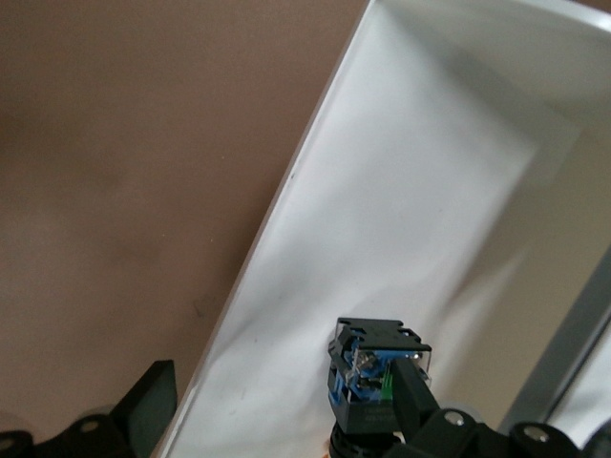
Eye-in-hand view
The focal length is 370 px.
Farther one, the button at x=371, y=387 or the spot at x=113, y=130?
Answer:
the spot at x=113, y=130
Need the farther of the spot at x=454, y=281 and the spot at x=388, y=343 from the camera.
Answer:
the spot at x=454, y=281
Estimate how far from the lens the spot at x=431, y=374 is.
Answer:
18.8 cm
What is the true 3D distance from the spot at x=431, y=374 to the button at x=371, y=387?
Answer:
5.6 cm
Camera-to-spot at x=371, y=176 range?
Answer:
15.4 cm
Which is at less depth: the spot at x=253, y=444 or the spot at x=94, y=46?
Answer:
the spot at x=253, y=444
